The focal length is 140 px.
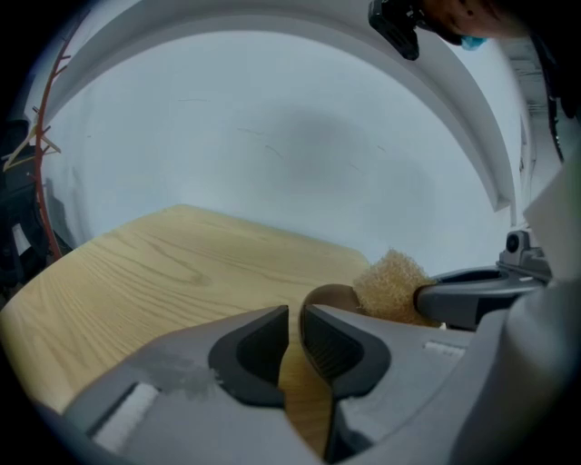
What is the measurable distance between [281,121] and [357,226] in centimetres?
36.8

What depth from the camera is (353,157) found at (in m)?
0.328

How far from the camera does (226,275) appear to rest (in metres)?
0.179

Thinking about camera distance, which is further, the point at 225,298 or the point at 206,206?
the point at 206,206

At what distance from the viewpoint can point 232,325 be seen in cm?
6.8

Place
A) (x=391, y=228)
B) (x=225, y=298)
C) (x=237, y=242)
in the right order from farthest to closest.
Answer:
(x=391, y=228), (x=237, y=242), (x=225, y=298)

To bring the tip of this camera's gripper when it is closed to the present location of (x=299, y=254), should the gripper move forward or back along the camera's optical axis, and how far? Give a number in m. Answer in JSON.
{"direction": "forward", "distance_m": 0.185}

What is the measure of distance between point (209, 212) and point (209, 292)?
0.896ft

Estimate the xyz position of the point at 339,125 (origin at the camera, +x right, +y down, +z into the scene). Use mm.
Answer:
(125, -284, 292)

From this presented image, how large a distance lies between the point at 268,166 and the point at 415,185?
483mm

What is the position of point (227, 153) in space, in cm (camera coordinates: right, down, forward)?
(-16.8, -20.8, 30.5)

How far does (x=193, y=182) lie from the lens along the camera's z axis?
0.324 meters

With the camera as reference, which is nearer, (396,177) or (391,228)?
(396,177)

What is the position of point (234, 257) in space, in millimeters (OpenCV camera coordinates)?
(-97, 40, 220)

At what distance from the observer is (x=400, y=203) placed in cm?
38.5

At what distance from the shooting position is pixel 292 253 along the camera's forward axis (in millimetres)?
289

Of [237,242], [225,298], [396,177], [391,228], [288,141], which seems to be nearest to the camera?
[225,298]

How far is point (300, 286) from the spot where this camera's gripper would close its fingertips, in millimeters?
102

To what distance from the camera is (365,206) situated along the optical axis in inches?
15.16

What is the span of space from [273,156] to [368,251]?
425 mm

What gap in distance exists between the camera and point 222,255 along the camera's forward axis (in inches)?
8.43

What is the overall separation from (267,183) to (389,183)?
36.9cm

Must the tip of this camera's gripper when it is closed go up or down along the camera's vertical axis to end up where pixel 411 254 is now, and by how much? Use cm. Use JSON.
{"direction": "down", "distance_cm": 3.3}

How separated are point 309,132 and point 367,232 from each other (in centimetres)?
34.6

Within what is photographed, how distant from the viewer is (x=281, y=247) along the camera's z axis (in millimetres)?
300

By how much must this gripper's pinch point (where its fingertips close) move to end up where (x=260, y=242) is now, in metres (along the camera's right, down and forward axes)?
(-0.075, -0.034, 0.181)
